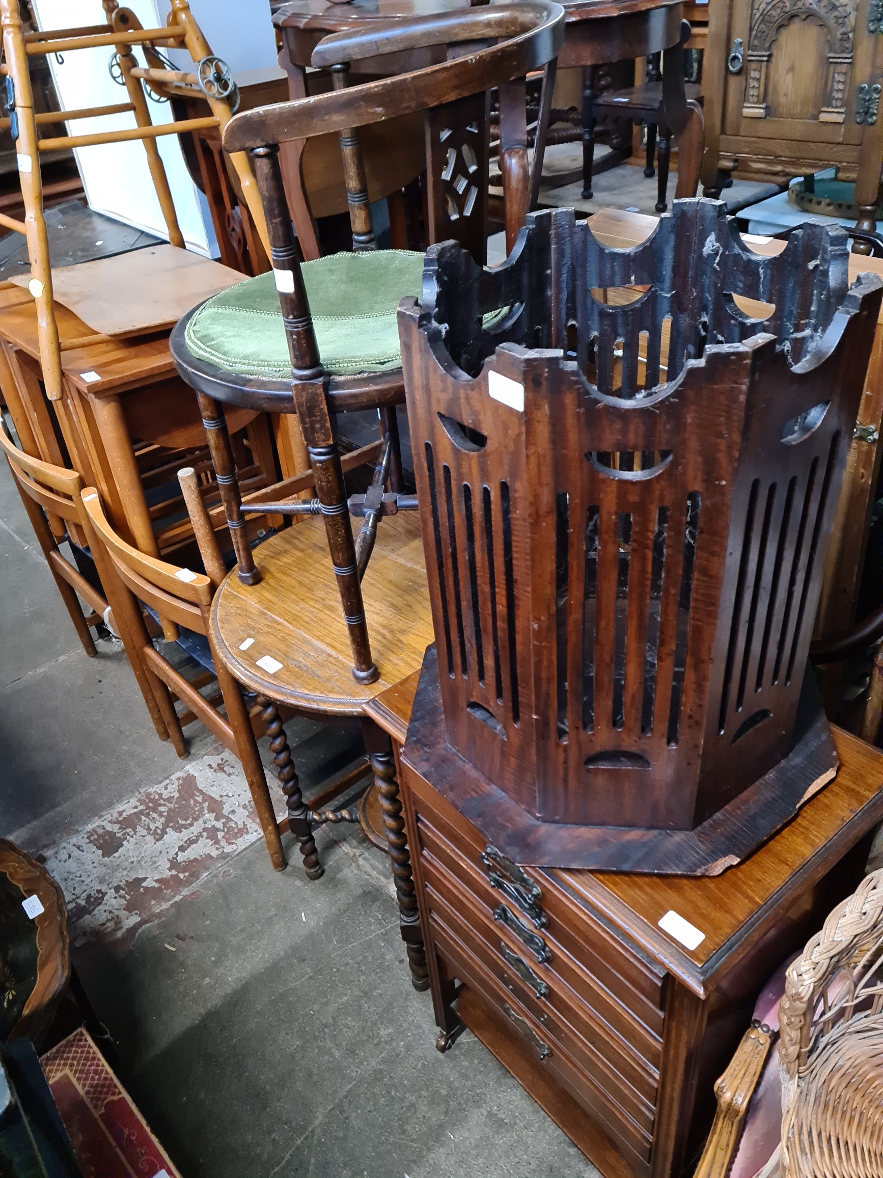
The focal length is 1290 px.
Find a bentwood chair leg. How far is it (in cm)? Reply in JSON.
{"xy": [313, 409], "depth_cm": 148.3}
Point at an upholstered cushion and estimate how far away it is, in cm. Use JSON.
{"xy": [332, 306], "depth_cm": 171.4}
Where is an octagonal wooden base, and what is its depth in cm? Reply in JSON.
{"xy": [621, 841], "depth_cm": 132.7}
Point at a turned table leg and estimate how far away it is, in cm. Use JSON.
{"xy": [397, 850], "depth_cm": 187.4}
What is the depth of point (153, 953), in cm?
215.9
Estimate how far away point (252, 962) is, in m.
2.125
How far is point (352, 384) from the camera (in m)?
1.488
